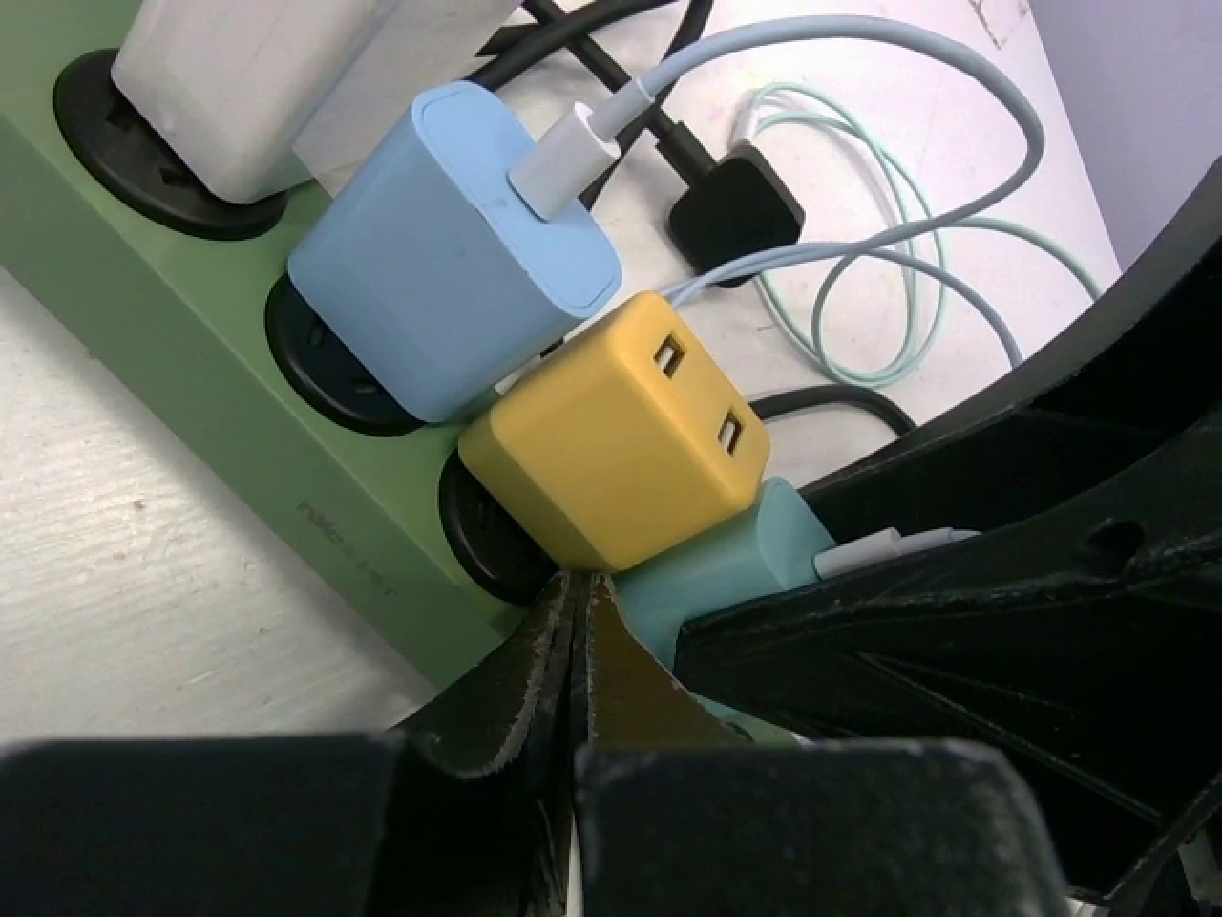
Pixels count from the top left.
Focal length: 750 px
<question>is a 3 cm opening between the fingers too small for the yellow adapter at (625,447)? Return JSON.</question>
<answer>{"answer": true}</answer>
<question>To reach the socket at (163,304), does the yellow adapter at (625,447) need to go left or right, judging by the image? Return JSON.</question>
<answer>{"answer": "left"}</answer>
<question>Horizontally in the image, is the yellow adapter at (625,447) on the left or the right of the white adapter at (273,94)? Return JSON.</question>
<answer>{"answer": "right"}</answer>
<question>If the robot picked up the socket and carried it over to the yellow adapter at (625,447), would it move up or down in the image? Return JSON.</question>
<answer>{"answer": "down"}</answer>
